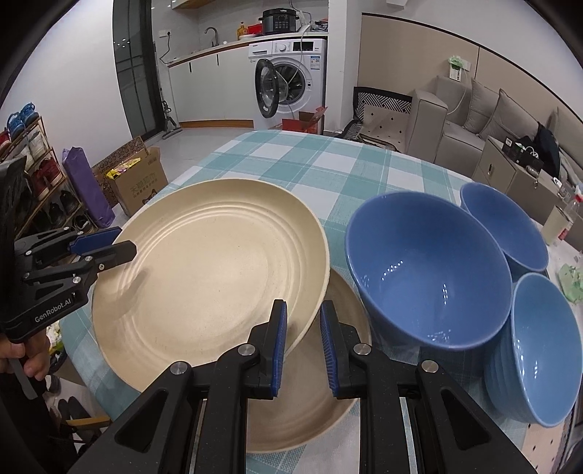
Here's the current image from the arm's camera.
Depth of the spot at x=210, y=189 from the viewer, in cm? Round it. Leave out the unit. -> 21
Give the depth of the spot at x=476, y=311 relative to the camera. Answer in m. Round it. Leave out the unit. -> 0.16
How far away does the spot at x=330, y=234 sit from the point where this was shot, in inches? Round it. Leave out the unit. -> 12
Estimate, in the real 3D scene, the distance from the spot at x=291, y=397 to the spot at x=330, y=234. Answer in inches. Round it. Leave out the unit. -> 8
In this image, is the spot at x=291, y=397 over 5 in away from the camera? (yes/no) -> yes
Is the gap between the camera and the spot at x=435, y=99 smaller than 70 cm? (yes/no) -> no
